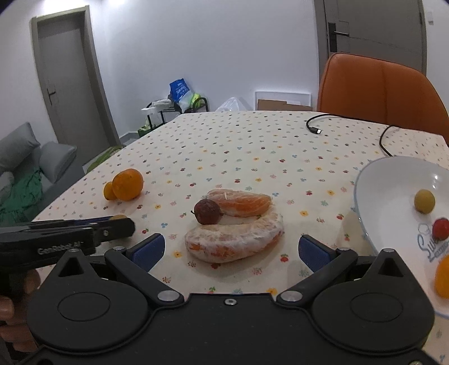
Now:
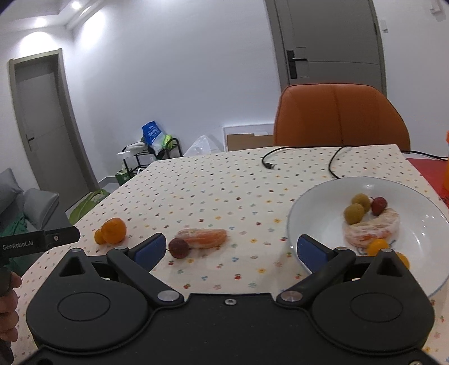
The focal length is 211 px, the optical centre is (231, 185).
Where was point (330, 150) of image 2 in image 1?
[378, 127]
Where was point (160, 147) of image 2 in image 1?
[187, 105]
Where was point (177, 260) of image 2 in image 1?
[205, 227]
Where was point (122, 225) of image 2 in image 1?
[139, 179]
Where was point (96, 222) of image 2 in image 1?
[108, 174]
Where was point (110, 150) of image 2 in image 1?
[135, 106]
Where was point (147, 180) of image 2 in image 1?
[173, 131]
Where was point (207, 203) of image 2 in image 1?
[244, 161]
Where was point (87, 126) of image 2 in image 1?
[112, 81]
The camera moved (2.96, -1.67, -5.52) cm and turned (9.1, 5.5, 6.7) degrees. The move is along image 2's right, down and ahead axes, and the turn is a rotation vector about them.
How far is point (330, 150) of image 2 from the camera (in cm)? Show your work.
In image 1: (378, 127)
Lens distortion: too large to triangulate
Depth ≈ 45.8 cm
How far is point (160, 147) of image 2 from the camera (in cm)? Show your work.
In image 1: (187, 105)
Lens distortion: too large to triangulate
Depth ≈ 183.0 cm
